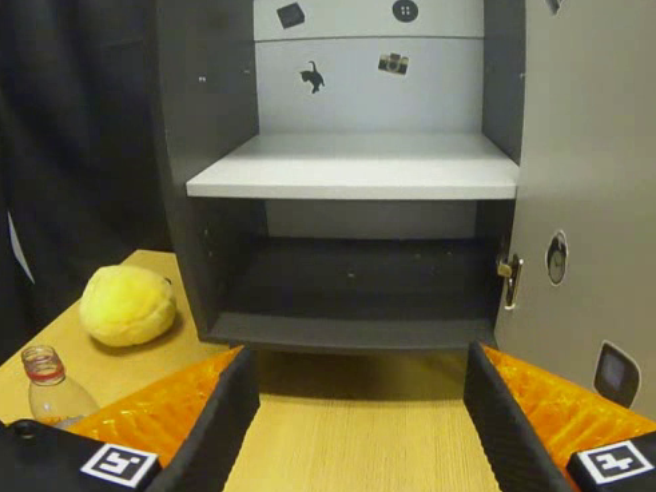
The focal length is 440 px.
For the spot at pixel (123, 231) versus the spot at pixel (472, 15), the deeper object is the spot at pixel (123, 231).
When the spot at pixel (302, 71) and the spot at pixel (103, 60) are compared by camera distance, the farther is the spot at pixel (103, 60).
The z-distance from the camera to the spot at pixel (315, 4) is 52.2 centimetres.
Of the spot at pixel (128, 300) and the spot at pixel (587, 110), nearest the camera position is the spot at pixel (587, 110).
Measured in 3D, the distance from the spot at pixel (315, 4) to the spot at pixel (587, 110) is 45.9 centimetres.
